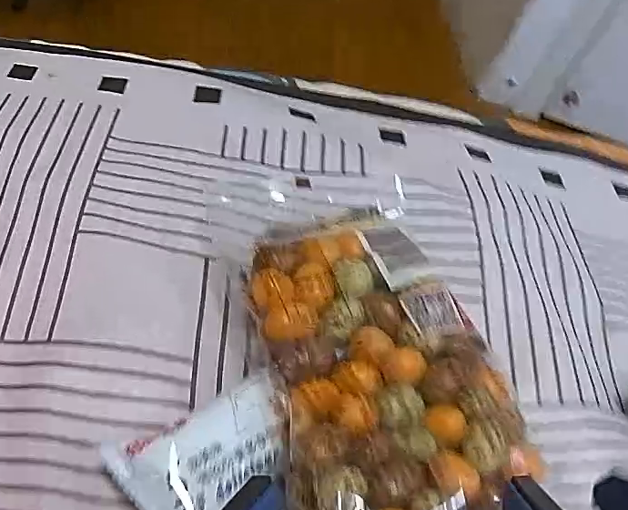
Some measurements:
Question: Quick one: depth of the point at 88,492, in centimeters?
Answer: I'd estimate 21.8 centimeters.

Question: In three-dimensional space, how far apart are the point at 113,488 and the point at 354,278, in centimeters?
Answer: About 12.1 centimeters apart.

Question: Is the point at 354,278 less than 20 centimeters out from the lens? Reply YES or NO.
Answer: NO

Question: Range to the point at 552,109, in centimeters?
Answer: Depth: 128.4 centimeters.

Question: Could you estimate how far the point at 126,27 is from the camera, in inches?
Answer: It's about 44.7 inches away.

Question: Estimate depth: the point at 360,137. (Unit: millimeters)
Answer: Somewhere near 386 millimeters.

